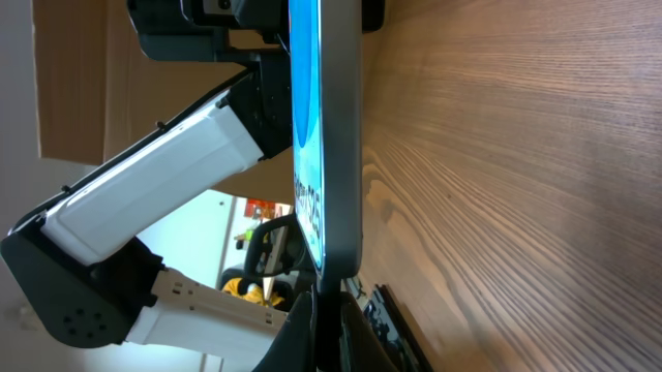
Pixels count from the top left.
- So how far is point (208,54) from point (190,248)? Report lengths in cm. Tell me briefly.
- Estimated: 272.1 centimetres.
- Determine the distance from point (639,260) to point (637,81). Report lengths in cm. Tell me briefly.
- Around 14.0 centimetres.
- From the camera's point of view, which is nearer: point (208,54) or point (248,253)? Tell me briefly.
- Point (208,54), I think.
- Can you tell if point (590,124) is closer to the camera than point (639,260)? (yes/no)
- No.
- camera to point (637,81) distance pls
Report lengths in cm. Tell me briefly.
- 26.1 centimetres or so.
- Would you say point (571,29) or point (190,248) is farther from the camera? Tell me briefly.
- It's point (190,248).
- Could you work out the distance between point (248,253) and point (590,124)? Report lengths in cm. Tell me briefly.
- The distance is about 210.2 centimetres.
